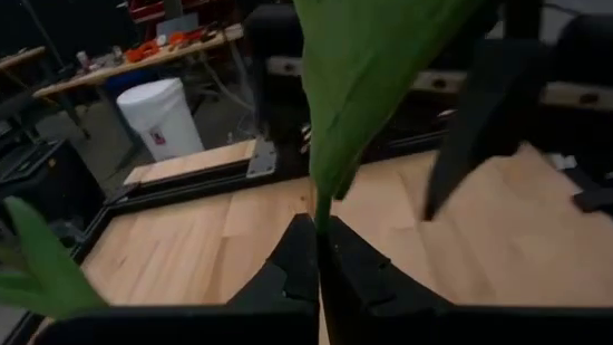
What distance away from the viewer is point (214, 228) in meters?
0.561

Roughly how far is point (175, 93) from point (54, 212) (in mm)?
997

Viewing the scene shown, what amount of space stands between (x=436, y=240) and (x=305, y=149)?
26.9 cm

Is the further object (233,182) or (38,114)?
(38,114)

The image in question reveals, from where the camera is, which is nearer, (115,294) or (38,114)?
(115,294)

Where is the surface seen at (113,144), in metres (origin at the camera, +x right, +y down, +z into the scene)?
(-1.722, -0.248, 3.125)

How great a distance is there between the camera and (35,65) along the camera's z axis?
3096 mm

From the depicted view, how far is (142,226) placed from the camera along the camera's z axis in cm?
61.3

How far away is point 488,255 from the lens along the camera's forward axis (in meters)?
0.400

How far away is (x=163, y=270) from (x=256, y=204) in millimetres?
171

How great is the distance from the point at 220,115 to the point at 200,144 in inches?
24.00

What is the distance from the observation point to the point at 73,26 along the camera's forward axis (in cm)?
329.7

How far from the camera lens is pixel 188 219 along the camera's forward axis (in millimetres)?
598

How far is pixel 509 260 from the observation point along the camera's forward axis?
1.269ft

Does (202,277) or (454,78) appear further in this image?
(202,277)

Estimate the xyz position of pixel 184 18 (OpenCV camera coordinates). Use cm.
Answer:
(-91.8, -115.6, 265.9)

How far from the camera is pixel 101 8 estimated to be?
324.6 cm

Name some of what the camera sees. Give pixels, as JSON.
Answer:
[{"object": "broad leaf", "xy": [378, 45]}]
